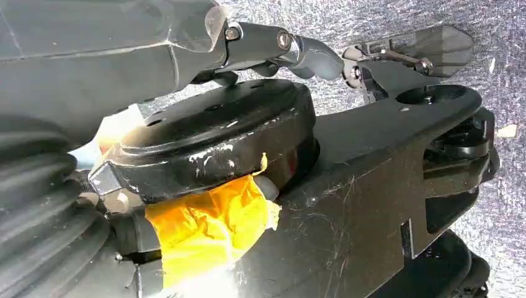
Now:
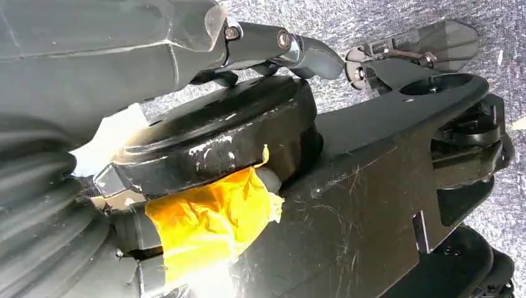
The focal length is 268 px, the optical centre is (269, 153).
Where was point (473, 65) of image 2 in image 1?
[466, 71]
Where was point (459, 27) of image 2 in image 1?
[456, 33]
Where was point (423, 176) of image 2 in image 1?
[414, 186]
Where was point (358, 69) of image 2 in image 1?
[354, 67]
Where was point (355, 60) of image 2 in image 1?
[351, 58]
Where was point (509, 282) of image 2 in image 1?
[484, 285]
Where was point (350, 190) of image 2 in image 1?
[344, 200]
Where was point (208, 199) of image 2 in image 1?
[207, 205]
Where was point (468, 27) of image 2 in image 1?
[463, 33]
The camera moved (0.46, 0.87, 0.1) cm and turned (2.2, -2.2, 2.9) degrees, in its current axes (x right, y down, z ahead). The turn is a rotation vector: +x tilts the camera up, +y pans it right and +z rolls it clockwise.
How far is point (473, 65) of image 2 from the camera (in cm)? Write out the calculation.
In image 1: (466, 71)
Lens distortion: small
With the camera's turn undone = (466, 71) rotated by (-2.2, 2.2, -2.9) degrees = (476, 70)
Disparity in y = 70 − 65 = 5 px, too small to triangulate
Estimated depth ≈ 48.9 cm
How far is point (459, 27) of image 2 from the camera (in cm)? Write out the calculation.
In image 1: (456, 33)
Lens distortion: small
With the camera's turn undone = (456, 33) rotated by (-2.2, 2.2, -2.9) degrees = (462, 32)
Disparity in y = 32 − 27 = 5 px, too small to triangulate
Estimated depth ≈ 46.3 cm
